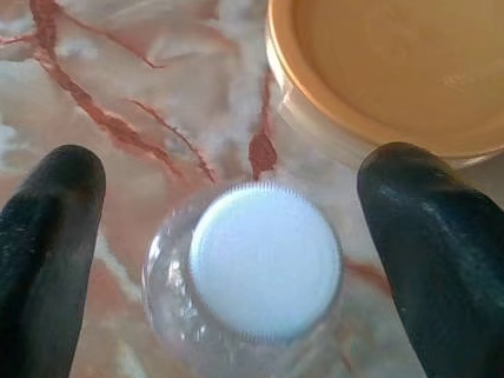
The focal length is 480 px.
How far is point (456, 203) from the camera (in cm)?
7.3
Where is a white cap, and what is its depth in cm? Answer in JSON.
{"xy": [264, 247], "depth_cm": 8.7}
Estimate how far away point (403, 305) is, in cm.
8.5
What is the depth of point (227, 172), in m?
0.240
